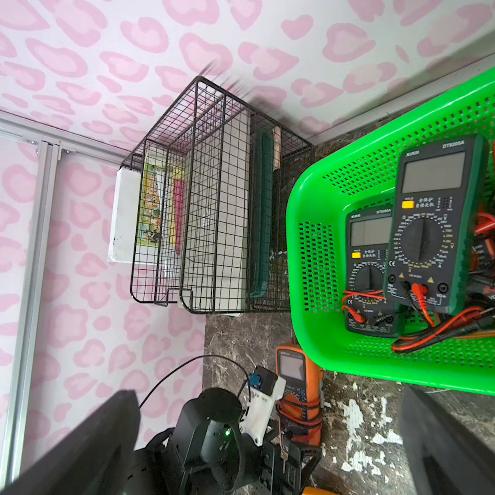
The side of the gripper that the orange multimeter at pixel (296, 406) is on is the right.
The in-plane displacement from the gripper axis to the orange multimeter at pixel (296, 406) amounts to 0.046 meters to the right and 0.329 meters down.
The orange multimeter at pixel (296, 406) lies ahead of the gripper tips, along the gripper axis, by 0.235 meters.
